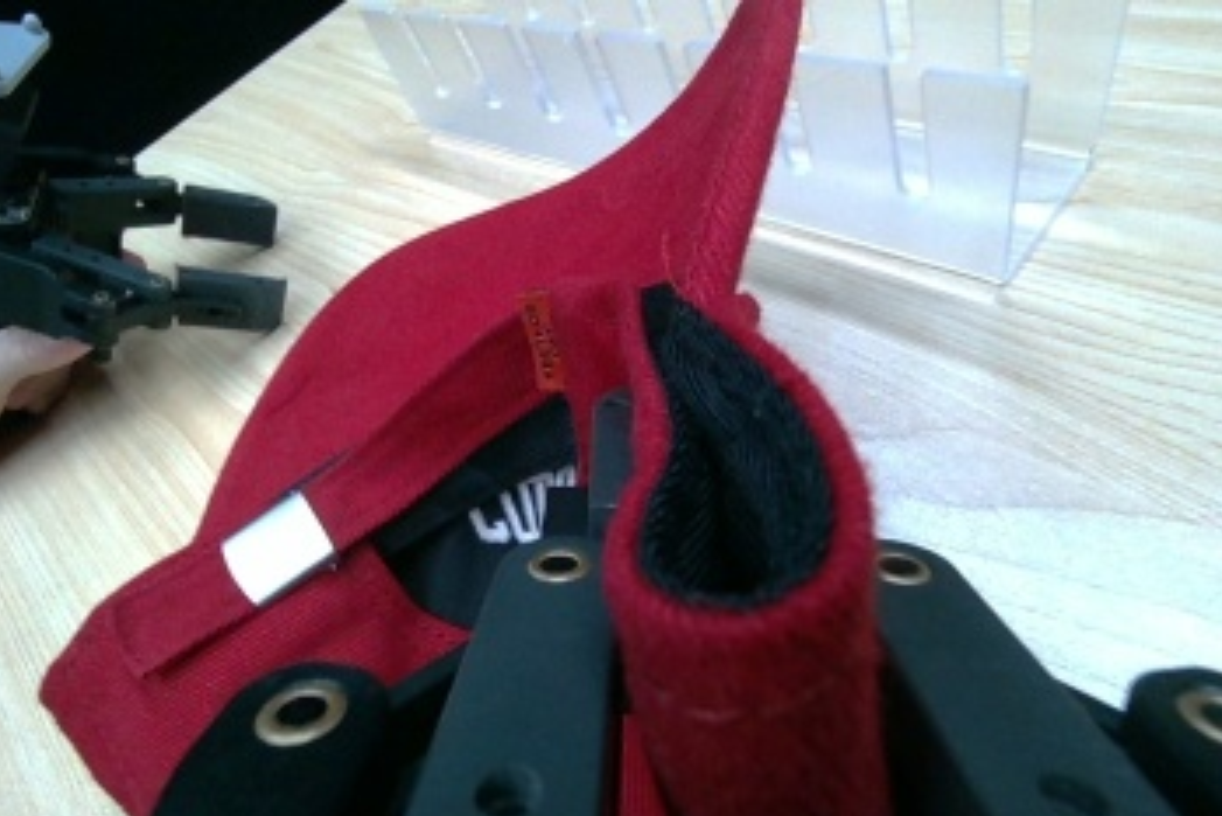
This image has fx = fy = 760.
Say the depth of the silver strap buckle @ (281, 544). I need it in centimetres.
21.4 centimetres.
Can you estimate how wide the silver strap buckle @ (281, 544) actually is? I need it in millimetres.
Around 29 millimetres, I'd say.
